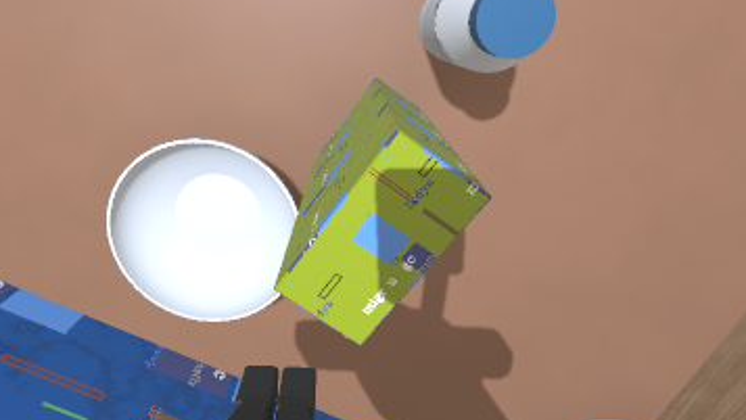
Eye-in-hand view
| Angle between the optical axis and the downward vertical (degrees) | 22 degrees |
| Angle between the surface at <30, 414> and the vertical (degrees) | 0 degrees |
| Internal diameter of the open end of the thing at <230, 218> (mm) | 120 mm |
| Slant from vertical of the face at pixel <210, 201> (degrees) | 90 degrees |
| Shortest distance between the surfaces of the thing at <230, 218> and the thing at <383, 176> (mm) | 16 mm |
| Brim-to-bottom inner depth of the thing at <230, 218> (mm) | 32 mm |
